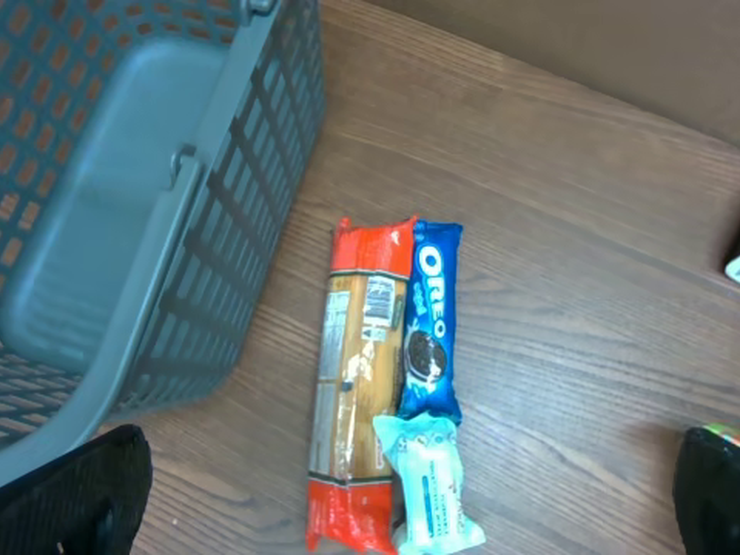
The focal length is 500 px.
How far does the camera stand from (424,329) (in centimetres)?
45.7

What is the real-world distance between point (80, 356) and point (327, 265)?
0.25 meters

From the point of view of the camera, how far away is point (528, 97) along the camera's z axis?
1.811 feet

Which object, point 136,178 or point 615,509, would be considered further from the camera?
point 136,178

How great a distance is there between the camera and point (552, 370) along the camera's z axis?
1.552 feet

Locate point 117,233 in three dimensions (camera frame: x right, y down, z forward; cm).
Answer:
(-25.7, -4.5, 53.0)

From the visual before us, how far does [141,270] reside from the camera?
0.768 feet

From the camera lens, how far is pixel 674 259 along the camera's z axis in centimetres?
49.2

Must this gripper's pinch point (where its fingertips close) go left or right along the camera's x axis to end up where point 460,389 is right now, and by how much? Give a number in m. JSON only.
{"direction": "right", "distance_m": 0.081}

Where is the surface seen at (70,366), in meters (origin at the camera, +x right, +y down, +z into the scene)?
(-0.284, 0.085, 0.494)

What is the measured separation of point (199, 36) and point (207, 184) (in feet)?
1.23

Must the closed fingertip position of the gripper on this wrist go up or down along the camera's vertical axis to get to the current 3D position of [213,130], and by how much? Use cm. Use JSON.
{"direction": "up", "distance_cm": 11.0}

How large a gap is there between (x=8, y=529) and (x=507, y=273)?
0.47 m

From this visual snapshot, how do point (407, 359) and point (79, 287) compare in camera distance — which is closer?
point (407, 359)

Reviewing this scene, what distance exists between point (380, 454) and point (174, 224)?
280 mm

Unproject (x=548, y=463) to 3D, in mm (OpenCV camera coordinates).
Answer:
(165, 172, 452)

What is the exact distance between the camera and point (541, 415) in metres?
0.46

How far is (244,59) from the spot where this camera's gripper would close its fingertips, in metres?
0.24

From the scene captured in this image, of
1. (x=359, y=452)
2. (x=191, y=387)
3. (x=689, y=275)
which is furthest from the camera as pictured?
(x=689, y=275)

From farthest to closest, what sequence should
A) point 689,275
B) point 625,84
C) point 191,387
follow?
point 625,84, point 689,275, point 191,387

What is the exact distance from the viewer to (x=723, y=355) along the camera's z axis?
1.524 ft

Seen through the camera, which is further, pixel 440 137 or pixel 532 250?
pixel 440 137

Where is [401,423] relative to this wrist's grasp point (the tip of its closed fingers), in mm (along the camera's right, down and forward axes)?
(22, 92, 336)

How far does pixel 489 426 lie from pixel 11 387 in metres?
0.38

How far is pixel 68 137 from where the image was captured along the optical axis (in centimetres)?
52.4

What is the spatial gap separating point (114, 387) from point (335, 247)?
29.4 cm

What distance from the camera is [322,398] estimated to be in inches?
17.45
